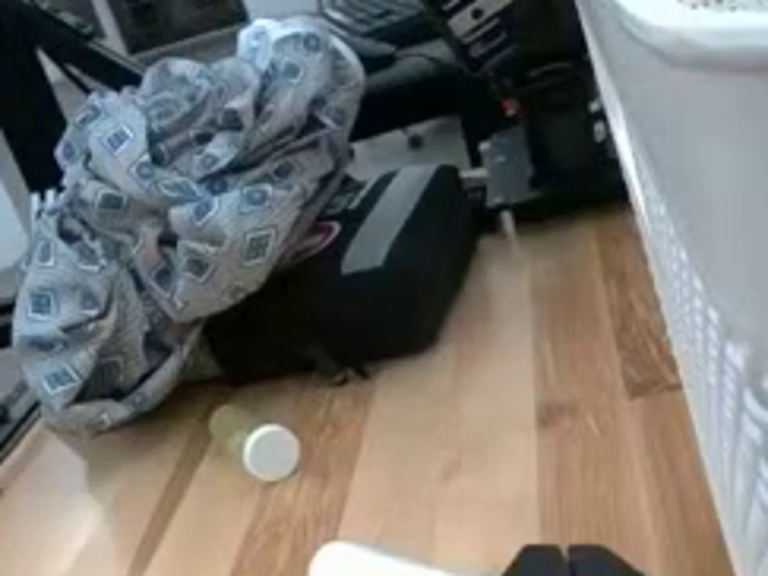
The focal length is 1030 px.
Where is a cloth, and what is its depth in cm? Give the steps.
Location: (203, 153)
Endpoints: (23, 371), (317, 24)
Apparent span = sqrt((317 - 23)**2 + (371 - 24)**2) = 455 px
True span ~ 25.0 cm
Depth = focal length * true span / apparent span = 1030 * 25.0 / 455 = 56.6 cm
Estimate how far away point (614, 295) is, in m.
0.595
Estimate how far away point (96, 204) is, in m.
0.550
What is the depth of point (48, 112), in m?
0.721
